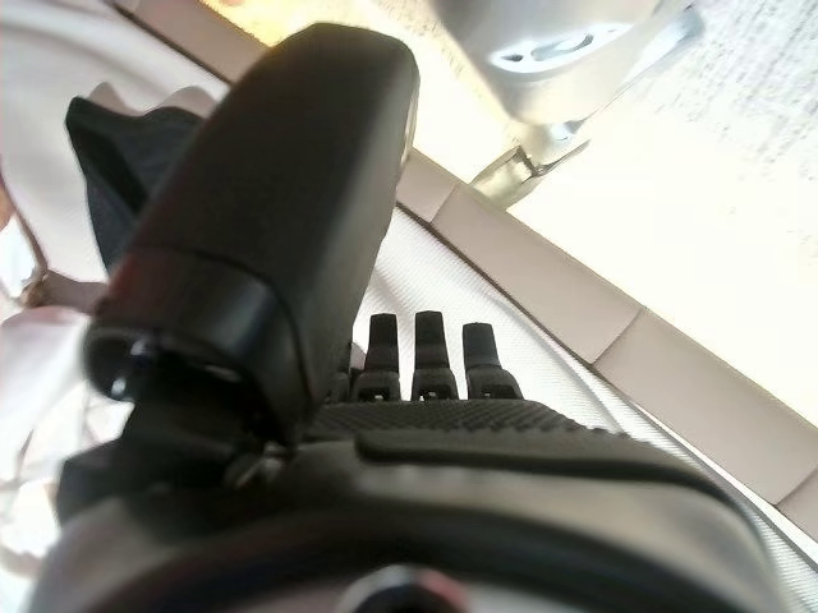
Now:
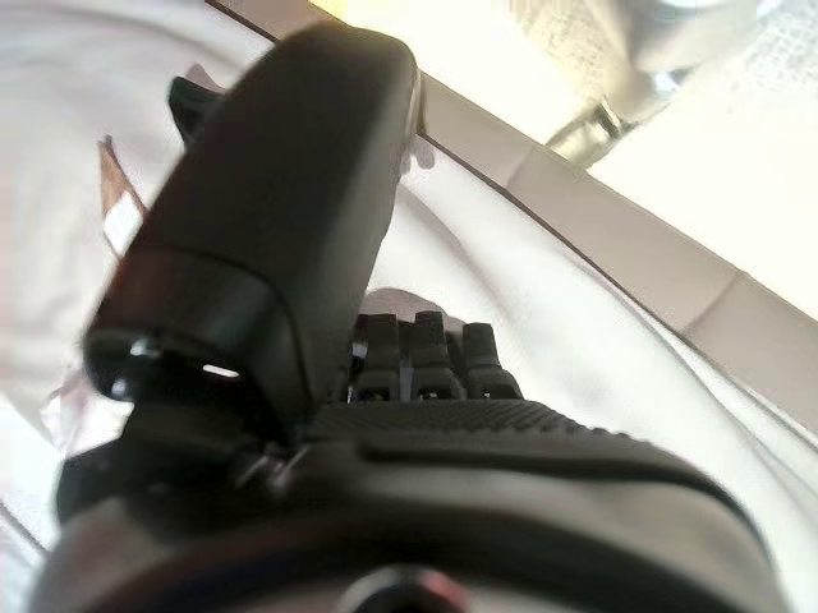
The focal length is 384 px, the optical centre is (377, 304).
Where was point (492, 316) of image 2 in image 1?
hidden
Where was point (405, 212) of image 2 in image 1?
hidden
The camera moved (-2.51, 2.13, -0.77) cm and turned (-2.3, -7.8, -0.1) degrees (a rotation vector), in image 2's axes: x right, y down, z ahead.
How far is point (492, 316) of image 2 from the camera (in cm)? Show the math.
Match in image 1: hidden, so can't triangulate
Estimated depth: about 39.1 cm
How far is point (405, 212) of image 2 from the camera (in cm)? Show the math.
Match in image 1: hidden, so can't triangulate
Estimated depth: about 42.9 cm
